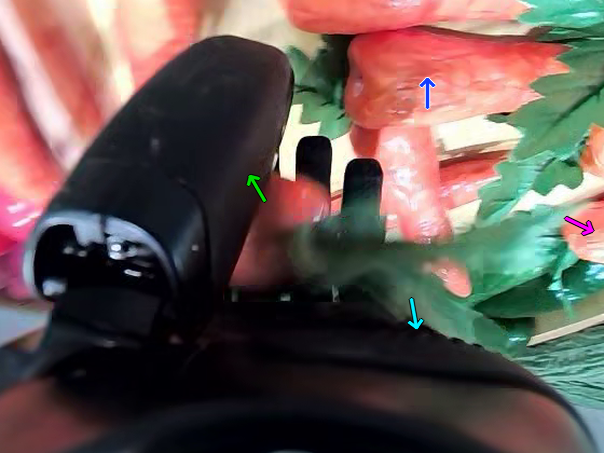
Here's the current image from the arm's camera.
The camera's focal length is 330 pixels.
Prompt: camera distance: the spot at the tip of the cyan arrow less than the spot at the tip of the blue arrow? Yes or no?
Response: Yes.

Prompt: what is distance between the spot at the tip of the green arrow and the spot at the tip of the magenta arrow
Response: 9.6 inches.

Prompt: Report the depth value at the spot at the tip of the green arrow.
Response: 2.5 inches.

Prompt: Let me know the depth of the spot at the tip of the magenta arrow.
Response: 8.6 inches.

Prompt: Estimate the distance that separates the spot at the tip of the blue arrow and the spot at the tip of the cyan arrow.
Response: 3.6 inches.

